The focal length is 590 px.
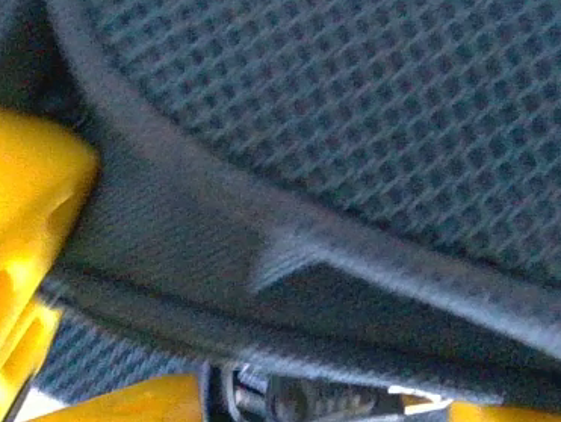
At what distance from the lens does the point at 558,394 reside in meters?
0.073

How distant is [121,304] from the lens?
0.291ft

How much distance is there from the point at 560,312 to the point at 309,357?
0.108 ft

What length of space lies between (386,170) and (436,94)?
0.037ft

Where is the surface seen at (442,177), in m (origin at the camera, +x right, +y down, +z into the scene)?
(0.020, -0.004, 0.070)

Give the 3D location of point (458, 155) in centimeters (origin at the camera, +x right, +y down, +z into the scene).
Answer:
(2.2, -0.7, 7.0)

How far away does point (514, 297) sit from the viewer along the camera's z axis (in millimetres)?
66

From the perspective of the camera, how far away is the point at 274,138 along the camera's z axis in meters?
0.074

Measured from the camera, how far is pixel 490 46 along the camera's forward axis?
70 millimetres

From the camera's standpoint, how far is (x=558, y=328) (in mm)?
65

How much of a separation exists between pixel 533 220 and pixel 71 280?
0.212 ft

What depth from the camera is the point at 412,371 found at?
0.255 feet

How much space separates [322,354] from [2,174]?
0.154ft

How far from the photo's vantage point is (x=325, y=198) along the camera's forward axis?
7.2cm

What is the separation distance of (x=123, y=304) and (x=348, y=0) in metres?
0.053

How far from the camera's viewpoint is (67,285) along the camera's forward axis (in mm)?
89

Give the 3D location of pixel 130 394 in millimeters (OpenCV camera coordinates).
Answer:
(-21, 26, 86)
